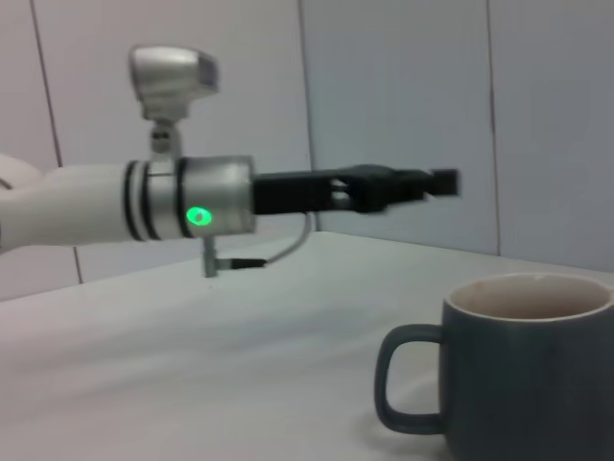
1. I need to know which of point (44, 260) and the cup located at (518, 365) is farther from the camera.
point (44, 260)
2. From the camera's point of view, which is nearer: point (485, 273) or point (159, 133)?
point (159, 133)
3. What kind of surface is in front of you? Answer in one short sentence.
It is a plain white surface with pale panels behind it.
4. Estimate, in the real 3D scene, the distance from point (485, 273) to point (311, 25). Answer in millimetres.
about 484 millimeters
5. I'd like the distance from the camera to point (116, 23). Answer in millimetres.
about 763 millimeters
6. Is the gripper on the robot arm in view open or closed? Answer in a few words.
It looks closed.
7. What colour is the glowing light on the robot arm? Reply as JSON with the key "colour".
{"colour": "green"}
